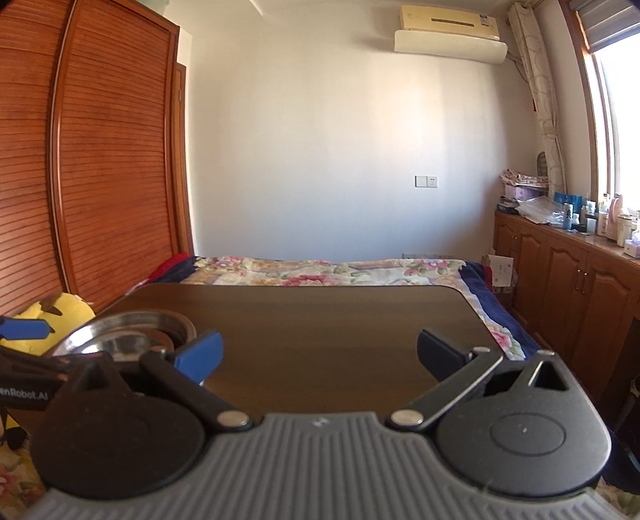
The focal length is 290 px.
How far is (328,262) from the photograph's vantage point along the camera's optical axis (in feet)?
5.201

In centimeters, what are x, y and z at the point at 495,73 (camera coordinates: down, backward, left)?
(-150.8, -168.5, -137.7)

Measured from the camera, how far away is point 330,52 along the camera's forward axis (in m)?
1.867

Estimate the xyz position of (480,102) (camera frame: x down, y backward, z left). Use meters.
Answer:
(-1.242, -1.788, -1.223)

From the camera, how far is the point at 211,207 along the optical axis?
2.344m

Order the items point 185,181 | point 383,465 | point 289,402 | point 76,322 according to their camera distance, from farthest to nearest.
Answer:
point 185,181 → point 76,322 → point 289,402 → point 383,465

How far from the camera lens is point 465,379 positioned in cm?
6.9

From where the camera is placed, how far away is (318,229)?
2266 millimetres

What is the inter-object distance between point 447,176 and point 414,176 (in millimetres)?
260

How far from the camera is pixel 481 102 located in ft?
5.869

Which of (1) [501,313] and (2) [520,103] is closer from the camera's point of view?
(1) [501,313]

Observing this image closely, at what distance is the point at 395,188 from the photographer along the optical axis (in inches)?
82.50

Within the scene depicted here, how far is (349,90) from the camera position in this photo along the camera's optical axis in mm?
1939

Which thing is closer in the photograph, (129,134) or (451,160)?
(129,134)

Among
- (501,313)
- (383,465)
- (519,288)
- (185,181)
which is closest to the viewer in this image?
(383,465)

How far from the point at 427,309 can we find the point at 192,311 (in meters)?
0.390

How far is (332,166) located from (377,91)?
0.688m

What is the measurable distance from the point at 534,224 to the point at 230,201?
222.4 centimetres

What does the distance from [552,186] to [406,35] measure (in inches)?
56.75

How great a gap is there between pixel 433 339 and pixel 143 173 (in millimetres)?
1385

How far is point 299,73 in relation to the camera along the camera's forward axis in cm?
194.8

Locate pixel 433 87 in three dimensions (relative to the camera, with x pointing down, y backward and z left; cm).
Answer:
(-133.2, -183.0, -84.0)

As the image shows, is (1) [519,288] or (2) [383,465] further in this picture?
(1) [519,288]
